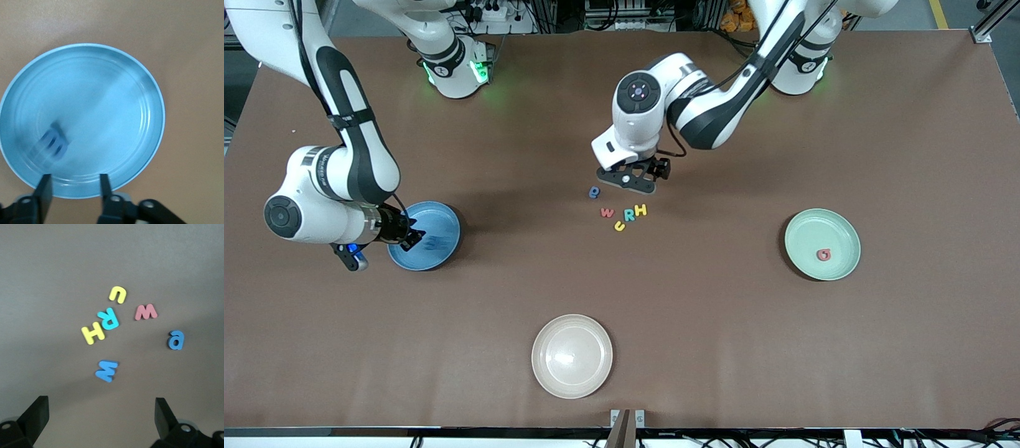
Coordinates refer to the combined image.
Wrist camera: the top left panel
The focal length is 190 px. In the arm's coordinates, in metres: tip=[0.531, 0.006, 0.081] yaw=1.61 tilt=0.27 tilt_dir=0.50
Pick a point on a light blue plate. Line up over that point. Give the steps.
Light blue plate: at (101, 95)
Where the gripper would land: (70, 138)
Error right in the image ~ 0.040 m
Error up in the image ~ 0.056 m
Image right, in the arm's axes = (cos(yaw), sin(yaw)) = (cos(1.61), sin(1.61)) = (-0.039, 0.999)
Image up, in the arm's axes = (-sin(yaw), cos(yaw)) = (-0.999, -0.039)
Move = error right * image right + error up * image up = 0.040 * (-0.039, 0.999) + 0.056 * (-0.999, -0.039) = (-0.058, 0.038) m
Goal = tip + move = (0.531, 0.006) + (-0.058, 0.038) = (0.473, 0.044) m
Length of the move = sqrt((-0.058)**2 + 0.038**2) = 0.069 m
Lined up before the move (within 0.02 m)? 0.069 >= 0.02, so no
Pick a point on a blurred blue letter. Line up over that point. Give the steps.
Blurred blue letter: at (51, 145)
Where the gripper would land: (70, 138)
Error right in the image ~ -0.025 m
Error up in the image ~ -0.005 m
Image right, in the arm's axes = (cos(yaw), sin(yaw)) = (cos(1.61), sin(1.61)) = (-0.039, 0.999)
Image up, in the arm's axes = (-sin(yaw), cos(yaw)) = (-0.999, -0.039)
Move = error right * image right + error up * image up = -0.025 * (-0.039, 0.999) + (-0.005) * (-0.999, -0.039) = (0.006, -0.025) m
Goal = tip + move = (0.531, 0.006) + (0.006, -0.025) = (0.537, -0.019) m
Length of the move = sqrt(0.006**2 + (-0.025)**2) = 0.026 m
Lined up before the move (within 0.02 m)? 0.026 >= 0.02, so no
